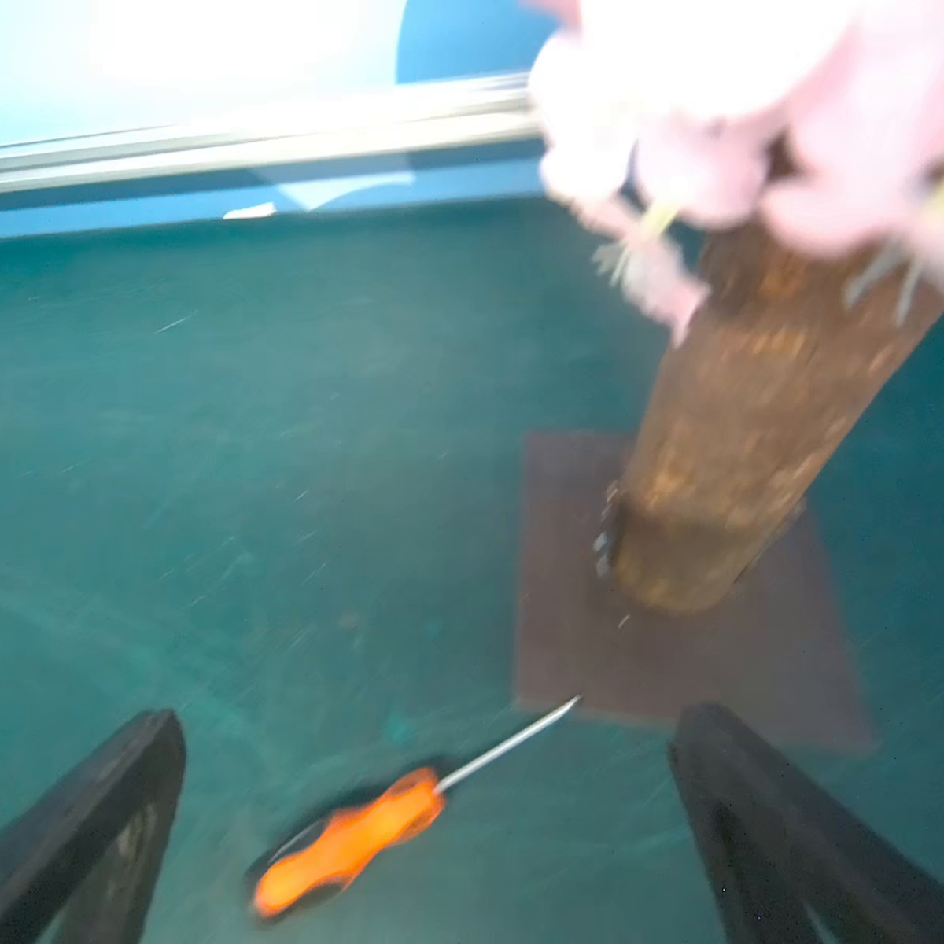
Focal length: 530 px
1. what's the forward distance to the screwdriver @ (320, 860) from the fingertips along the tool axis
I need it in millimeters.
The screwdriver @ (320, 860) is 62 millimeters ahead.
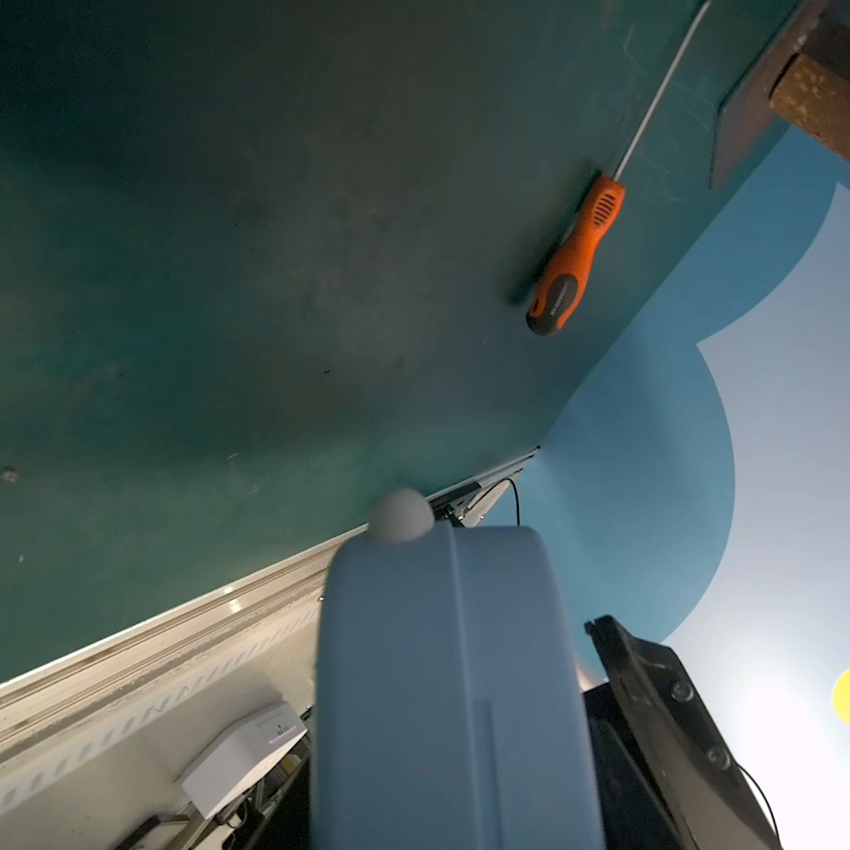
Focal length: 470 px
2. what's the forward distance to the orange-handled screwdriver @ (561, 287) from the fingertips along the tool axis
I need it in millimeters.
The orange-handled screwdriver @ (561, 287) is 211 millimeters ahead.
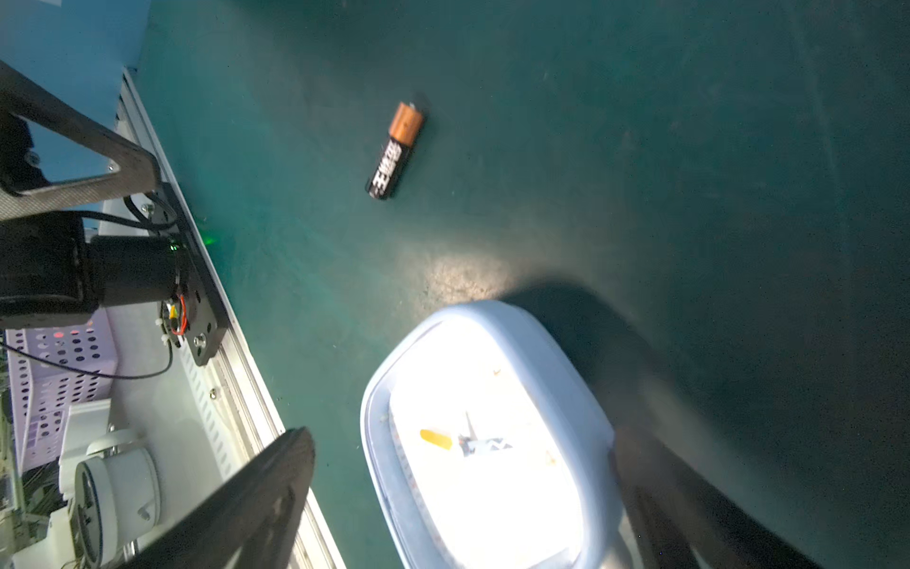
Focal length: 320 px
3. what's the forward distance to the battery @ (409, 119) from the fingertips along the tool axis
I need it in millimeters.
The battery @ (409, 119) is 117 millimeters ahead.
